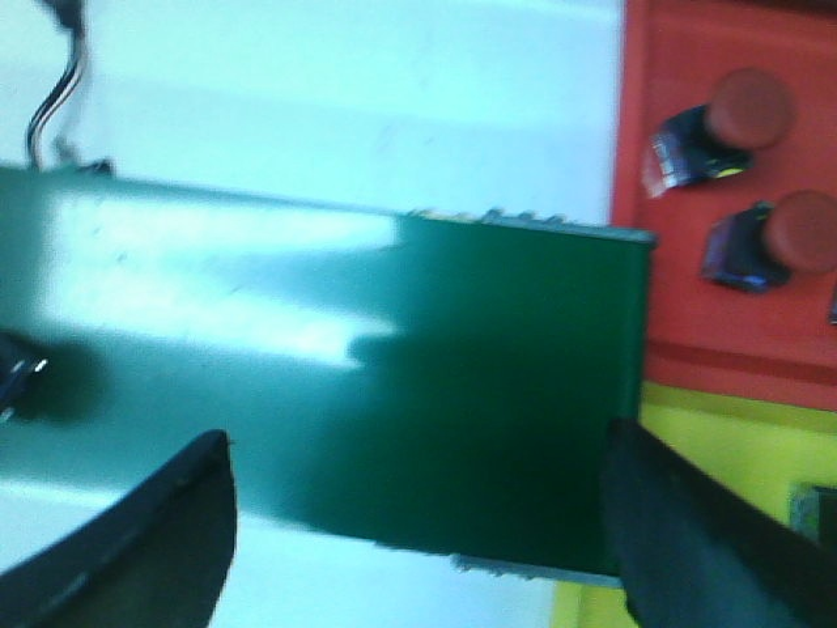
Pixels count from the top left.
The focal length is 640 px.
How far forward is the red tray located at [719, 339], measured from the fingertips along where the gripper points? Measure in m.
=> Looks like 0.227m.
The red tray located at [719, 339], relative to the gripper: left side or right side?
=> Right, I think.
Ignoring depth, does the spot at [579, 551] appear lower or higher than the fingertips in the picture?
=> The spot at [579, 551] is lower in the picture.
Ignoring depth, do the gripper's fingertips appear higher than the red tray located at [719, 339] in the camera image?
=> No.
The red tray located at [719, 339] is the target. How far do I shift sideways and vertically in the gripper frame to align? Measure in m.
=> It's 0.162m to the right and 0.074m down in the gripper's frame.
